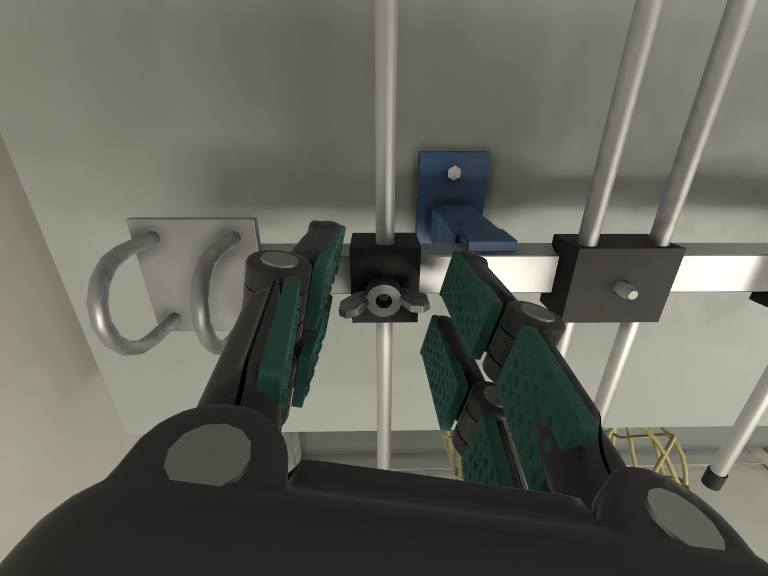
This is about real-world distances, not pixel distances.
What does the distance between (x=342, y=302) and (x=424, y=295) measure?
0.033 metres

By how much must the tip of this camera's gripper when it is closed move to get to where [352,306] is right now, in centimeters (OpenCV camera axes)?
(-1.3, -0.3, 0.4)

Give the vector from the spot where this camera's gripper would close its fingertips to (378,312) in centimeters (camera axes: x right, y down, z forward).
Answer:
(-0.4, 0.0, 1.2)

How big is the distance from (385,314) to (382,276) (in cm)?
1.6

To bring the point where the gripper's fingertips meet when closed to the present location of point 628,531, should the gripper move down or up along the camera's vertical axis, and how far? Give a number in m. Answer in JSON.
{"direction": "down", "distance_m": 0.018}

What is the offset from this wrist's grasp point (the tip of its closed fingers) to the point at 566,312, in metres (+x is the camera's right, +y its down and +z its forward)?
(0.082, 0.001, 0.029)

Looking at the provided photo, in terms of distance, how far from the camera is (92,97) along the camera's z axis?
22.6 cm

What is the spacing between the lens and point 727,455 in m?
0.206

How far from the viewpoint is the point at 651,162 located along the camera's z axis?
0.250 m

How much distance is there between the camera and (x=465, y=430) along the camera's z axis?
10.6 cm

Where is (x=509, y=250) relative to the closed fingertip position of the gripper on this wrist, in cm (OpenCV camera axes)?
(5.9, -2.8, 3.5)

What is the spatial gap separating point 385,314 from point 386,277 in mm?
15

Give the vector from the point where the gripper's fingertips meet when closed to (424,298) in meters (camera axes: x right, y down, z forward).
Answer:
(0.015, -0.006, 0.005)

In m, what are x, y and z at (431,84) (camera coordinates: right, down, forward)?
(0.031, -0.134, 0.227)

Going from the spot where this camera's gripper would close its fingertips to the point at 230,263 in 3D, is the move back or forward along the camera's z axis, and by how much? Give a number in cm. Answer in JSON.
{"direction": "forward", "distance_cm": 2.6}

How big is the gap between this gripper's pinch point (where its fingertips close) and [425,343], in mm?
32

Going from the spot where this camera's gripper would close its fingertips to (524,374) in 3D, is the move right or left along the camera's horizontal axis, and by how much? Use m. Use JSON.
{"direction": "right", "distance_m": 0.031}

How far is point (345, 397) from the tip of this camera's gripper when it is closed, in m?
0.231

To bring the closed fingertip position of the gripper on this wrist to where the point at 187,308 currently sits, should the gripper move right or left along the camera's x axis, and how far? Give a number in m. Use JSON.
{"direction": "left", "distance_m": 0.095}

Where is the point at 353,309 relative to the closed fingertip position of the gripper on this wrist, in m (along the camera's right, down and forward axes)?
(-0.013, -0.002, 0.002)
